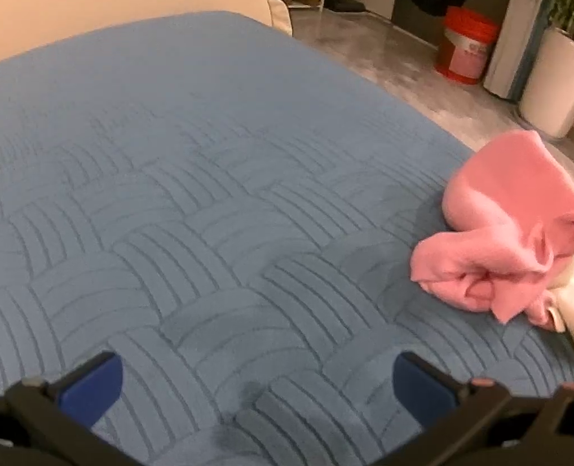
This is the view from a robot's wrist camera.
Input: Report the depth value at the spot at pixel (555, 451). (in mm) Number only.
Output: 57
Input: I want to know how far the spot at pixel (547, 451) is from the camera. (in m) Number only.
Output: 0.058
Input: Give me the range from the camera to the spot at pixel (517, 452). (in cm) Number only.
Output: 6.0
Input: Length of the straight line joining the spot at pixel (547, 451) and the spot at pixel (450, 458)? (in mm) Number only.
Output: 19
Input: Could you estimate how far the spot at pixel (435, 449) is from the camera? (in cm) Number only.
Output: 6.6
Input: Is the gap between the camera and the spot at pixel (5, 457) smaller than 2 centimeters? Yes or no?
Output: no
